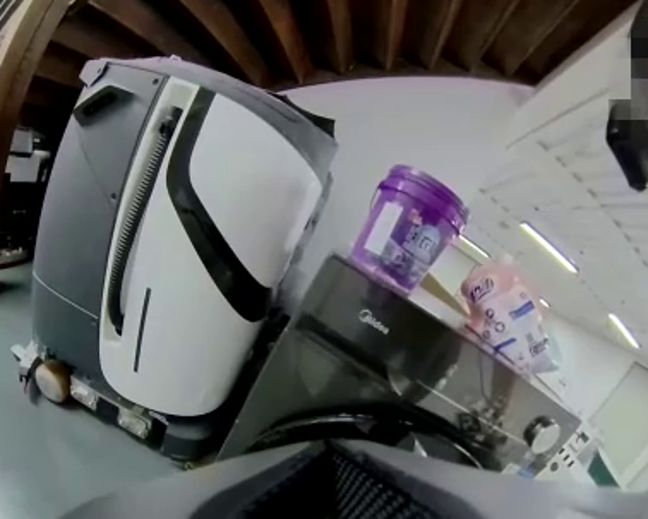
pixel (141,134) camera distance (centimetres) = 45
closest to lens, pixel (465,194) or pixel (276,437) = pixel (276,437)
pixel (508,468) observed depth (centimetres) = 31
farther from camera (pixel (371,233) vs pixel (117,446)) = pixel (117,446)
pixel (304,403) observed depth (centimetres) = 37
3D distance between pixel (276,437) and pixel (371,233) (centimetres) = 38
